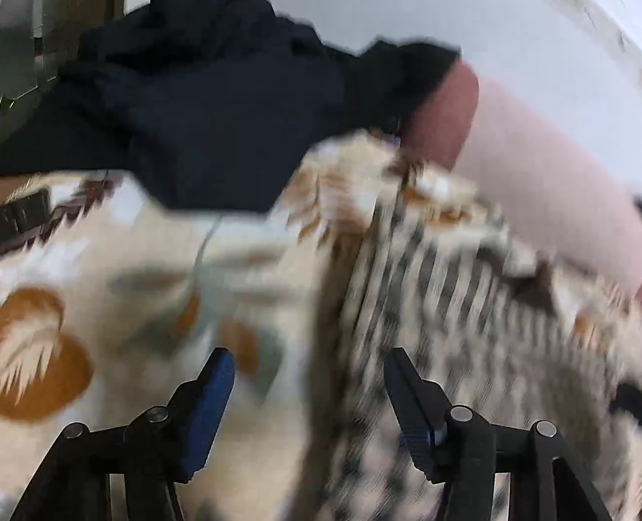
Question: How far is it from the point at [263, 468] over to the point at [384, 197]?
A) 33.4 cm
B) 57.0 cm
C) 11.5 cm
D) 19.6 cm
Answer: A

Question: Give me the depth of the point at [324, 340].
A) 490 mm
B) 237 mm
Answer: B

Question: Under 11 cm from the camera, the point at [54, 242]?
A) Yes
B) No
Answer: B

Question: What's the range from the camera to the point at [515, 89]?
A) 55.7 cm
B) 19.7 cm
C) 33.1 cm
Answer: A

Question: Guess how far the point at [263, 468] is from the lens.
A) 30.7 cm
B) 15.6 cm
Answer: B

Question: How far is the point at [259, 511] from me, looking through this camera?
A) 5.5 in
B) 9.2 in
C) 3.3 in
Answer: A

